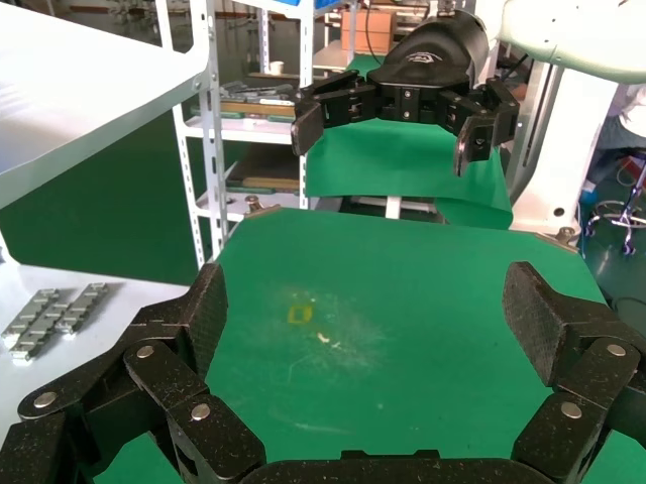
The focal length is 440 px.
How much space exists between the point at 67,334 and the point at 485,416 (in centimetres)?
62.9

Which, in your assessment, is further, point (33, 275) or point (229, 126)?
point (229, 126)

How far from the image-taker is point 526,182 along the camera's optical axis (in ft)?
6.531

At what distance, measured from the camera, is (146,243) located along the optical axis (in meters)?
2.173

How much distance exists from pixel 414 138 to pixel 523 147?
35.36 inches

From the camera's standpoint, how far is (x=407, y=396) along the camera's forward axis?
1.594 feet

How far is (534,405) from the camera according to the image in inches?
18.82

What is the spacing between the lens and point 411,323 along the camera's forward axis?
0.582m

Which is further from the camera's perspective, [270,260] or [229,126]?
[229,126]

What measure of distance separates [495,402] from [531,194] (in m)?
1.740

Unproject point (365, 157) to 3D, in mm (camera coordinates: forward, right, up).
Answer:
(1403, 138, 269)

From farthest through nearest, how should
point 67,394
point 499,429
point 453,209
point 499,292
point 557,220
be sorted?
1. point 557,220
2. point 453,209
3. point 499,292
4. point 499,429
5. point 67,394

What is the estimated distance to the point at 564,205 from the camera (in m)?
1.992

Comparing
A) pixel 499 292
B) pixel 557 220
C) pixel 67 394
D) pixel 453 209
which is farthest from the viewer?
pixel 557 220

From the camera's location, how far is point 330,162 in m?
1.431

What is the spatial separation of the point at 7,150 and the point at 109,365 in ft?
1.139

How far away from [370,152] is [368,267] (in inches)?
30.89

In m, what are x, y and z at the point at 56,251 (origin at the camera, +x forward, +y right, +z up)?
(2.110, -1.272, -0.046)

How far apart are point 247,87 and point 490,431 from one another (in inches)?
67.78

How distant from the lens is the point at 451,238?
75.5 cm

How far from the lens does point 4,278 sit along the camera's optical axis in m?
0.820

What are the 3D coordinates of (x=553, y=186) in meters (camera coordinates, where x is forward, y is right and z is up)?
(1.952, 1.041, 0.253)

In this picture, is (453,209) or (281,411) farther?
(453,209)
